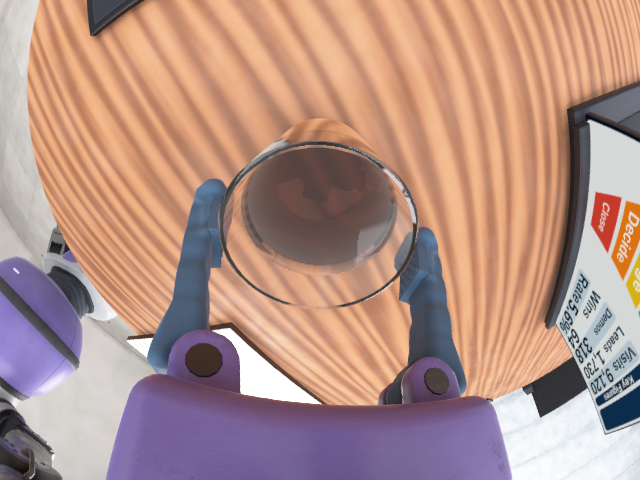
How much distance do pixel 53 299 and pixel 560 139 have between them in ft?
2.999

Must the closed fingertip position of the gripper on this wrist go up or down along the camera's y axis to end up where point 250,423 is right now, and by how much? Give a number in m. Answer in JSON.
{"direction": "down", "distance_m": 0.040}

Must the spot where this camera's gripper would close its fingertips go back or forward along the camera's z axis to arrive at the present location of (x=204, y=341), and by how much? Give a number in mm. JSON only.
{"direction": "back", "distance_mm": 81}

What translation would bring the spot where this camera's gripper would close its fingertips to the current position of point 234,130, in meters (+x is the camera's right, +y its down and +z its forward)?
(-0.058, -0.065, 0.017)

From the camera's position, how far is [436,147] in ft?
0.509

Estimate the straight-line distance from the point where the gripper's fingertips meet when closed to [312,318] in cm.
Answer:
16.1

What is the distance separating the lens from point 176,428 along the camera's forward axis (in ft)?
0.091

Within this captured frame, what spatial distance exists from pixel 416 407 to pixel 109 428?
3.121 m

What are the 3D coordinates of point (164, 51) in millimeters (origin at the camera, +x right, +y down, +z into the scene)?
(-107, -130, 114)

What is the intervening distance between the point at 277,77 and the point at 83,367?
3.020m

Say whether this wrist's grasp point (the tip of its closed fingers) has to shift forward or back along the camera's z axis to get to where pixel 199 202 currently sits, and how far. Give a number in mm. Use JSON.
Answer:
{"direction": "back", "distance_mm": 31}

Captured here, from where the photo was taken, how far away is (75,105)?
12.3 cm

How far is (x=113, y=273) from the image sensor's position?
24.0 cm

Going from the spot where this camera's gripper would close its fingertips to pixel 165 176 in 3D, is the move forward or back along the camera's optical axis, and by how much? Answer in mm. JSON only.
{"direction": "forward", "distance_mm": 35}

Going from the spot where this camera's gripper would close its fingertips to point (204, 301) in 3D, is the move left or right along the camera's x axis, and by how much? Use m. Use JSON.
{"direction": "left", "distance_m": 0.035}

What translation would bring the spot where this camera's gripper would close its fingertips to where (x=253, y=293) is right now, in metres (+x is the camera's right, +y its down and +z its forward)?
(-0.068, 0.063, 0.108)

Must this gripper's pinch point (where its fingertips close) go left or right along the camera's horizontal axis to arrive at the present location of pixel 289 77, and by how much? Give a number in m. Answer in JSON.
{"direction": "left", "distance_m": 0.019}

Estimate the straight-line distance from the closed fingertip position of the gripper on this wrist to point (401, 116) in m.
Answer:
0.090

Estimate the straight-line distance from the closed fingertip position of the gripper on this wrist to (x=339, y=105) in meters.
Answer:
0.078

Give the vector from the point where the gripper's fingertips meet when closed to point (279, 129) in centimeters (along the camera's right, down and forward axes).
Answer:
(-2.7, -6.4, 1.7)
